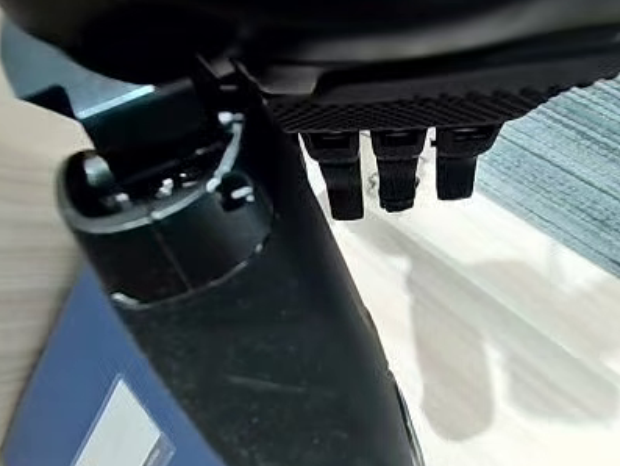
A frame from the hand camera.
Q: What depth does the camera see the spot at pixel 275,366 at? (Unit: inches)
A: 2.7 in
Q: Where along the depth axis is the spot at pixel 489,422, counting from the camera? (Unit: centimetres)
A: 19.8 cm
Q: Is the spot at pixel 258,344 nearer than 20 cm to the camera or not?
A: Yes
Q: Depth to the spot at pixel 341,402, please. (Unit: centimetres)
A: 7.5 cm
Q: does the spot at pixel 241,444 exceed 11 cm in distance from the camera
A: No
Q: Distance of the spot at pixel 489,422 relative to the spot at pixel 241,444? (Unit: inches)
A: 6.3 in
